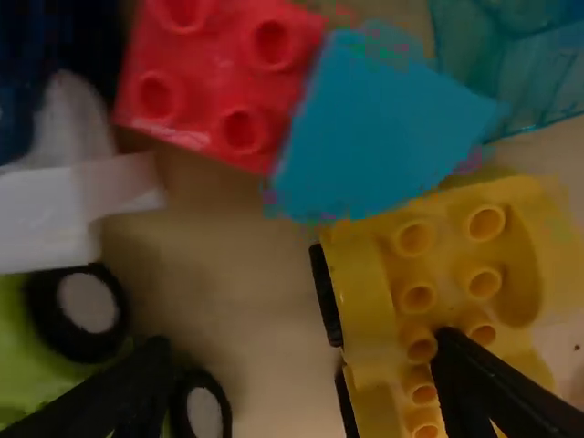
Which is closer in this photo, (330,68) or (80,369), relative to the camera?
(330,68)

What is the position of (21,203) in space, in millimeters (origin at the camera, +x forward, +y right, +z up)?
(60, -48, 3)

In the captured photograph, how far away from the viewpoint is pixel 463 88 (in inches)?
2.56

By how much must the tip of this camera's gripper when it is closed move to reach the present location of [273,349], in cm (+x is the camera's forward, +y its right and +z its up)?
(2.5, -0.9, -0.9)

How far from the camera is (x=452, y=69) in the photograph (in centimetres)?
8.6

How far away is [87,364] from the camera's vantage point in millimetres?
89

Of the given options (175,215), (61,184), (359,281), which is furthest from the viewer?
(175,215)

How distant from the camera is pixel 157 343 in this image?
89 mm

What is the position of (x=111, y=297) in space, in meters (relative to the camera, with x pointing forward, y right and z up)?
(0.101, -0.054, -0.022)

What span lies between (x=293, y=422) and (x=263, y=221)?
0.082 meters

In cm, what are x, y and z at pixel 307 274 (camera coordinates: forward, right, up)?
(11.1, 0.2, -1.6)

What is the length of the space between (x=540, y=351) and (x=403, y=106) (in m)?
0.119

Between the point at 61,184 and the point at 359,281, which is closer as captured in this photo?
the point at 61,184

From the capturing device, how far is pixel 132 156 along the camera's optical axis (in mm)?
83

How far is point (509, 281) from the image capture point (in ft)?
0.292

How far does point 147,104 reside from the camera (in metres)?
0.072

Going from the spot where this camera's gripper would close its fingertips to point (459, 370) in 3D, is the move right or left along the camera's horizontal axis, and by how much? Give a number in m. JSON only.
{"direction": "right", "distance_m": 0.036}

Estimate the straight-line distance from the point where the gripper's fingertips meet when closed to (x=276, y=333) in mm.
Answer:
25

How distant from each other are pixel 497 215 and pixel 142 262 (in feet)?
0.318

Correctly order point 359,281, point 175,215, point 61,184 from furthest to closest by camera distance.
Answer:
point 175,215 > point 359,281 > point 61,184

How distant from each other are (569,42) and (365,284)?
0.222 ft

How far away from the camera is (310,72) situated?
0.070 m

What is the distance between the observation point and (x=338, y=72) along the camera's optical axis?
0.209 ft

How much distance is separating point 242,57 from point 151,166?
0.126 ft

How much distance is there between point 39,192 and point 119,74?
36 mm

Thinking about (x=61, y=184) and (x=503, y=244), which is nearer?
(x=61, y=184)

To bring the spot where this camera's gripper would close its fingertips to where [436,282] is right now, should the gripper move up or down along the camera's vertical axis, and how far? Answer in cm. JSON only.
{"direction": "up", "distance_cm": 2.0}
